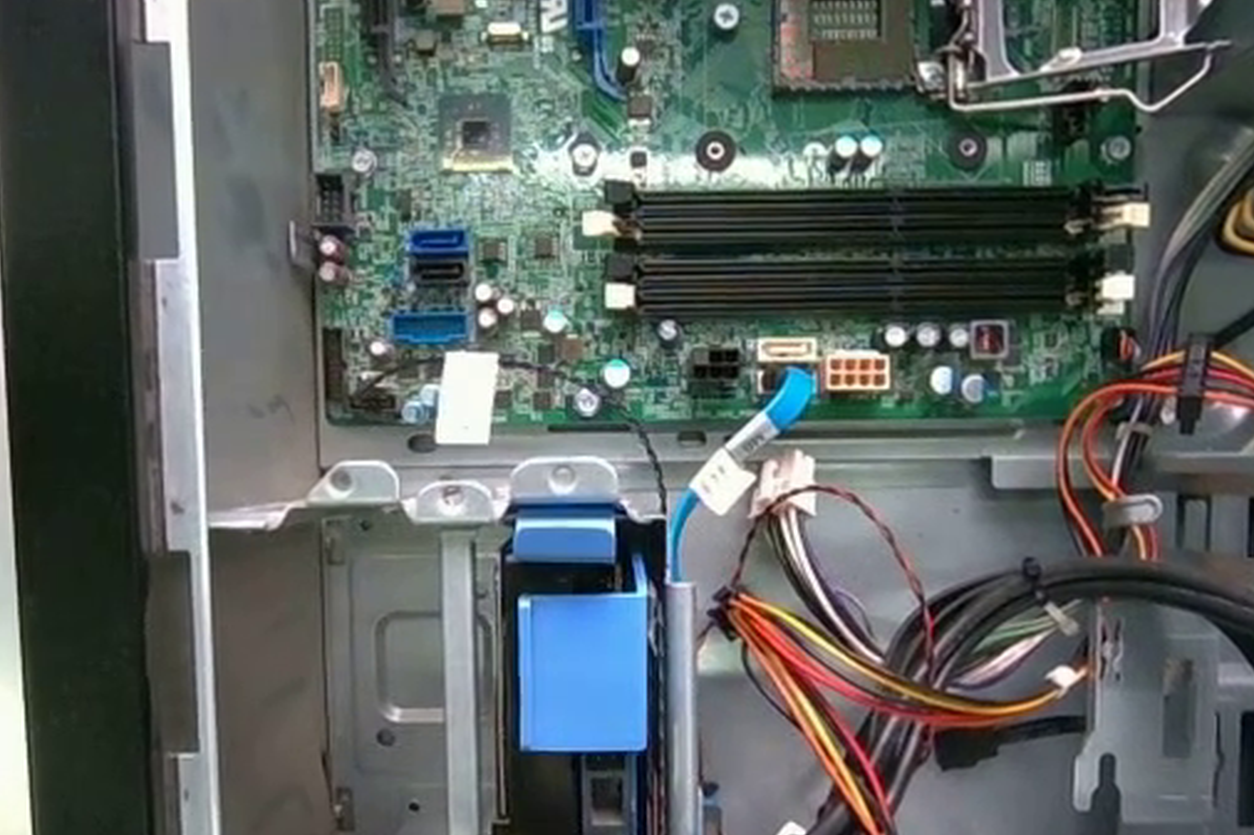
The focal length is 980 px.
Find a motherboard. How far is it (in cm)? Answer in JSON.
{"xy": [670, 164], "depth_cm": 29.2}
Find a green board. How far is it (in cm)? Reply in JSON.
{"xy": [504, 65], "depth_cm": 29.1}
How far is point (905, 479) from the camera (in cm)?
30.7
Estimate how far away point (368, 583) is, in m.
0.318
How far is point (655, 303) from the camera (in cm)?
29.0
